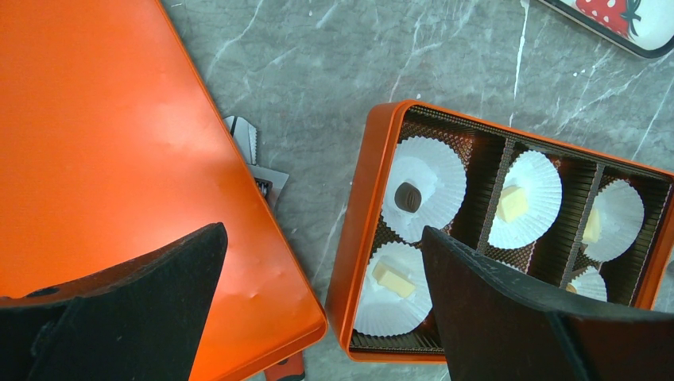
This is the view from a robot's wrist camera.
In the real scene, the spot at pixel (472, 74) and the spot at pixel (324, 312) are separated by twenty-five centimetres, point to point.
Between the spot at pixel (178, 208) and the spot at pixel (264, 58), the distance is thirteen centimetres.
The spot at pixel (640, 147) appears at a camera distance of thirty-eight centimetres.
